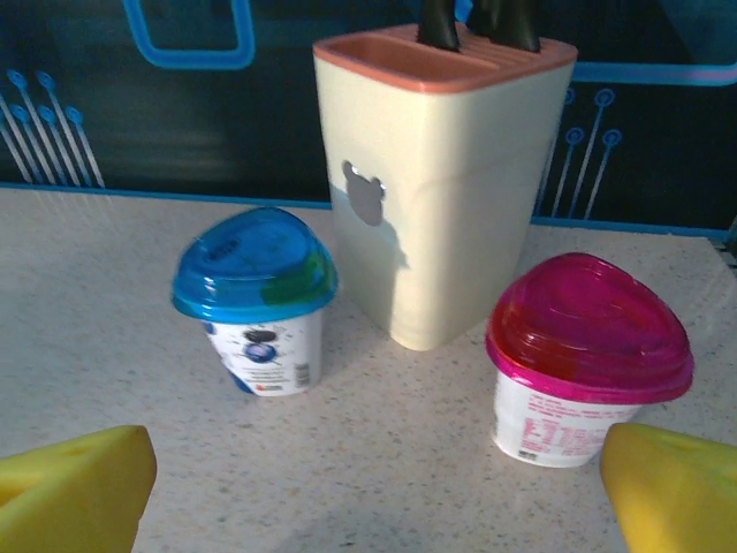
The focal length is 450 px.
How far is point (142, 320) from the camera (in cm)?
38.4
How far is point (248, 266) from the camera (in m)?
0.266
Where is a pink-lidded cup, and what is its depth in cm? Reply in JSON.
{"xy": [587, 358], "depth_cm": 20.8}
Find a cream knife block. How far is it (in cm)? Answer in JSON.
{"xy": [443, 173], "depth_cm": 25.2}
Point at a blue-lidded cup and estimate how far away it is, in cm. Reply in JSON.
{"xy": [256, 300], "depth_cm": 25.0}
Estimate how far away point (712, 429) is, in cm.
29.6
